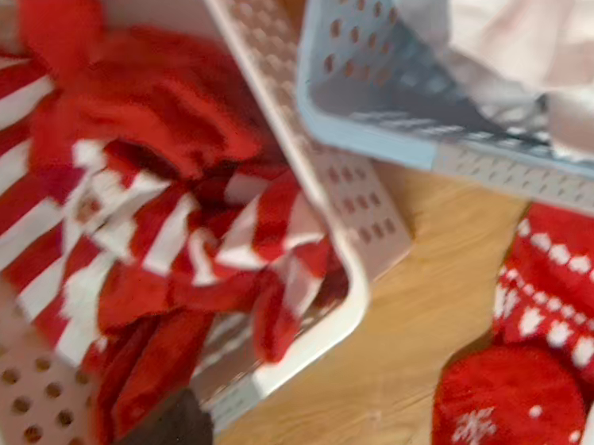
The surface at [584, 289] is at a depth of 241 mm.
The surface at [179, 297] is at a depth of 314 mm.
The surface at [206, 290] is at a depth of 307 mm.
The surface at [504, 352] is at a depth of 263 mm.
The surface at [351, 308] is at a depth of 224 mm.
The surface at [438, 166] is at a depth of 197 mm.
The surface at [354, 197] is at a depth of 254 mm.
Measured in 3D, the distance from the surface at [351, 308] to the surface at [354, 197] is 52 mm.
